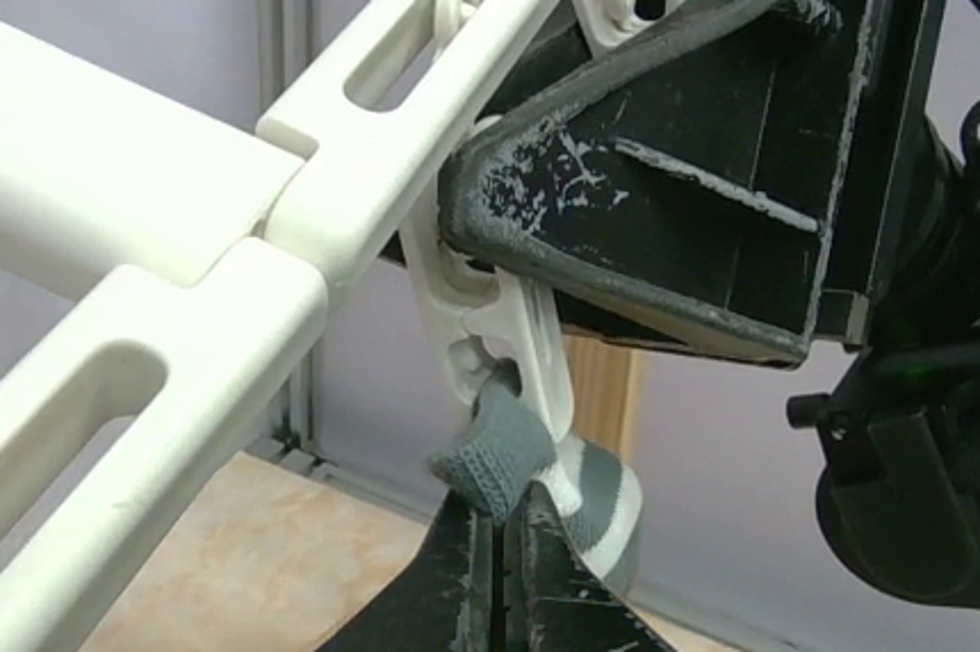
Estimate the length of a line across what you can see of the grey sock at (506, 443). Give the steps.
Physical size ≈ 1.3 cm
Edges: (471, 420), (545, 468)
Size in pixels = √((545 − 471)² + (468 − 420)²) = 88 px
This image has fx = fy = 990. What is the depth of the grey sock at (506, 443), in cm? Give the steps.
Depth = focal length × physical size ÷ size in pixels = 990 × 1.3 ÷ 88 = 14.6 cm
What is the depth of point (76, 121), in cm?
10.5
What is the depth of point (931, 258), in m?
0.244
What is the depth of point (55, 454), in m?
0.094
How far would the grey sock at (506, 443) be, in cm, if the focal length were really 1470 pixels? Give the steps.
Depth = focal length × physical size ÷ size in pixels = 1470 × 1.3 ÷ 88 = 21.7 cm
